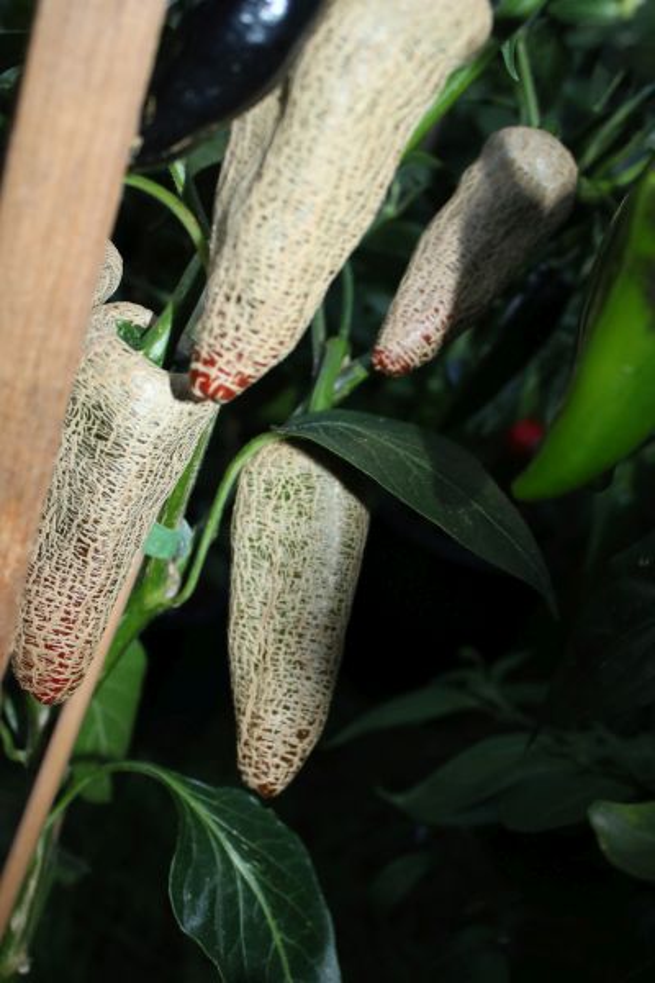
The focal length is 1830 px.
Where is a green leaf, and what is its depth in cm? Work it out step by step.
Pixel: (431, 485)
Edge pixels: (297, 416), (552, 593)
Size in the image = √((552 - 297)² + (593 - 416)²) = 310 px
Physical size ≈ 7.5 cm
Distance from the camera = focal length · physical size / size in the image = 1830 · 7.5 / 310 = 44.3 cm
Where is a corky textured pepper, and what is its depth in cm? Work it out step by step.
Pixel: (99, 500)
Edge pixels: (43, 700), (148, 313)
Size in the image = √((148 - 43)² + (700 - 313)²) = 401 px
Physical size ≈ 8.6 cm
Distance from the camera = focal length · physical size / size in the image = 1830 · 8.6 / 401 = 39.2 cm
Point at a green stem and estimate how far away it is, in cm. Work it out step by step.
Pixel: (218, 515)
Edge pixels: (176, 607), (261, 434)
Size in the image = √((261 - 176)² + (607 - 434)²) = 193 px
Physical size ≈ 4.8 cm
Distance from the camera = focal length · physical size / size in the image = 1830 · 4.8 / 193 = 45.5 cm
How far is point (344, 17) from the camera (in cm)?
34.1
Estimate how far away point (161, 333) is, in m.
0.396
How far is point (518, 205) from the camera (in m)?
0.440
